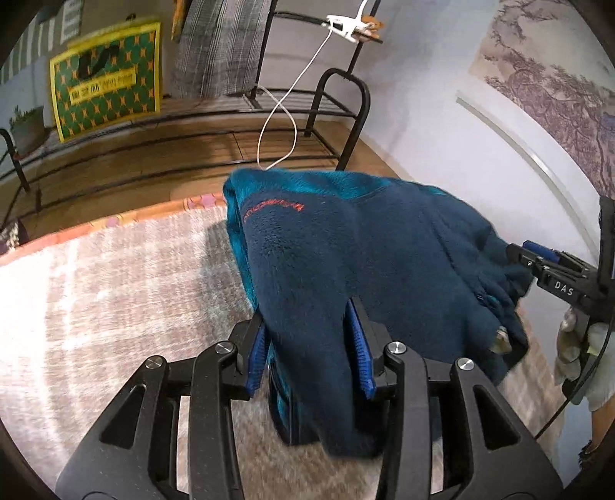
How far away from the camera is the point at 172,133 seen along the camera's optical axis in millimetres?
859

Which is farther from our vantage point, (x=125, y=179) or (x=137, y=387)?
(x=125, y=179)

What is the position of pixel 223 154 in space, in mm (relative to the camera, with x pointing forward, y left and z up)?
(882, 352, 371)

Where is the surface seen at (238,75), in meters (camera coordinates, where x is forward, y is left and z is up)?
(0.458, 0.173, 0.414)

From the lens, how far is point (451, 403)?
0.05 m

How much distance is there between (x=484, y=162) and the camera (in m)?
0.67

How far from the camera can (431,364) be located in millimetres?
68

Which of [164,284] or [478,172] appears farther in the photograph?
[478,172]

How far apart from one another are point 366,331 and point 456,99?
40.63 inches

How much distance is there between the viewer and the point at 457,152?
0.77 metres

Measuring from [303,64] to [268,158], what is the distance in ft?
1.78

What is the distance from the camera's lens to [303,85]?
3.309 feet

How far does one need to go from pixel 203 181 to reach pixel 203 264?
0.65 metres

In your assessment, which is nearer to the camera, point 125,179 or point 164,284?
point 164,284

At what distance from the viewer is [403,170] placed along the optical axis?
1.06 metres

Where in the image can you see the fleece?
(369, 246)

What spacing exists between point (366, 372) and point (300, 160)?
3.187 ft

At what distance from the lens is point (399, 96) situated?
944 millimetres
